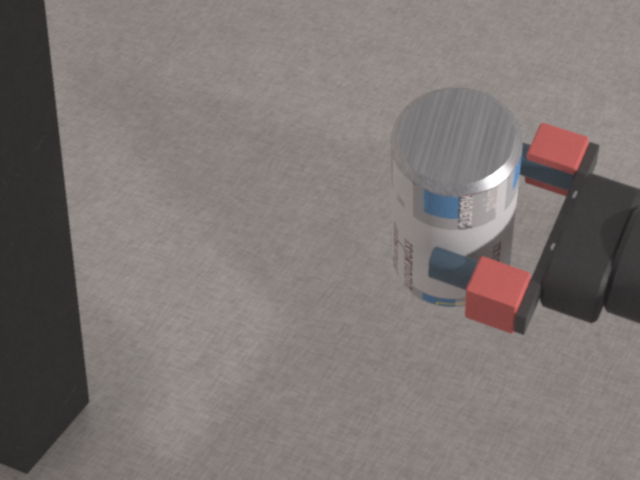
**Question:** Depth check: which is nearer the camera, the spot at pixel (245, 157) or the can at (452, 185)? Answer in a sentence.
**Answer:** That's the can at (452, 185).

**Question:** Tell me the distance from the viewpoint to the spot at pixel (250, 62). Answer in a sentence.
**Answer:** It's about 8.5 feet away.

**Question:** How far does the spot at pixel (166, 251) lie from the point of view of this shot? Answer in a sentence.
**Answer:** It's roughly 7.4 feet from the lens.

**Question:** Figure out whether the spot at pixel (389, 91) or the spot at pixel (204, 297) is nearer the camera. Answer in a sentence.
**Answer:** The spot at pixel (204, 297) is in front.

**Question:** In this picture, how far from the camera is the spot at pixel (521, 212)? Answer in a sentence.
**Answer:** That's 7.6 feet.

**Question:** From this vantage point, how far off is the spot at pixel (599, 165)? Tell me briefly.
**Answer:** Around 7.9 feet.

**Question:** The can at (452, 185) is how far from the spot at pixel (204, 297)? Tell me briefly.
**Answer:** About 4.5 feet, straight-line.

